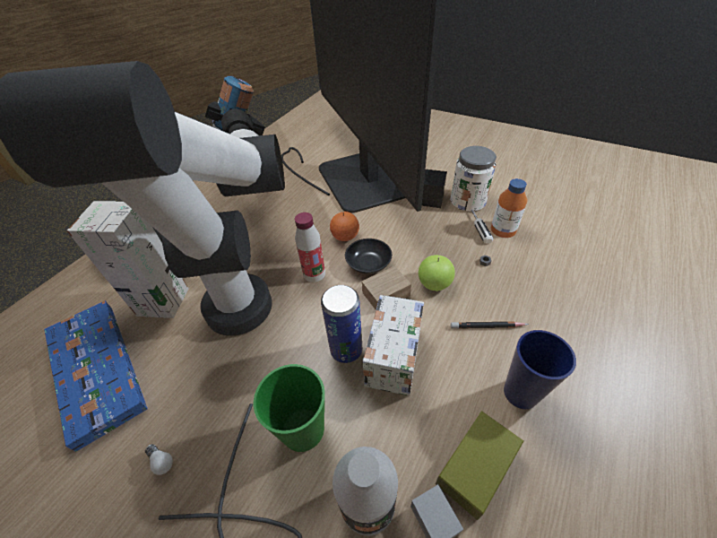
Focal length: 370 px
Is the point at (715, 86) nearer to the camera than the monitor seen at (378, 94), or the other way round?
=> The monitor seen at (378, 94).
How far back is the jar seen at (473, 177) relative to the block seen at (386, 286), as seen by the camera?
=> Around 0.109 meters.
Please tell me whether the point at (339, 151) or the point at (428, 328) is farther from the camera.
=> The point at (339, 151).
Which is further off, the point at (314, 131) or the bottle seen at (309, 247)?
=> The point at (314, 131).
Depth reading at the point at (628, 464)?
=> Around 0.475 meters.
